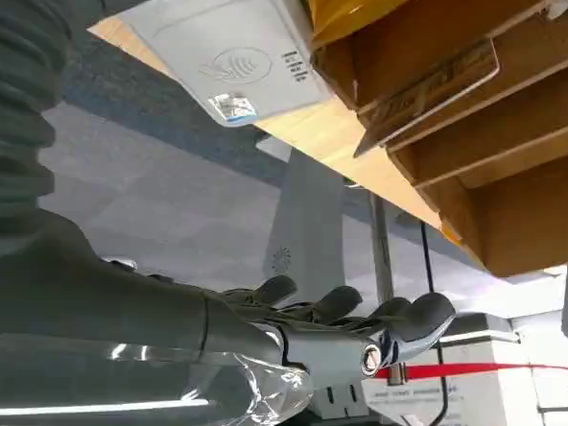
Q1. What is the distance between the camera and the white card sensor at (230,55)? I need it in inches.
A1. about 8.6 in

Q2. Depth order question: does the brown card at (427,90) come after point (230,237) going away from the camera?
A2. no

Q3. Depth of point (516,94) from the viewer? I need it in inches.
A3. about 6.9 in

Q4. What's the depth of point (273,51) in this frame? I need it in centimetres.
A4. about 21.5 cm

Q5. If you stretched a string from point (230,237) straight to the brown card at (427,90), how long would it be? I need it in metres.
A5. about 2.493 m

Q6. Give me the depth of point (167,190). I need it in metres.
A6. about 2.032 m

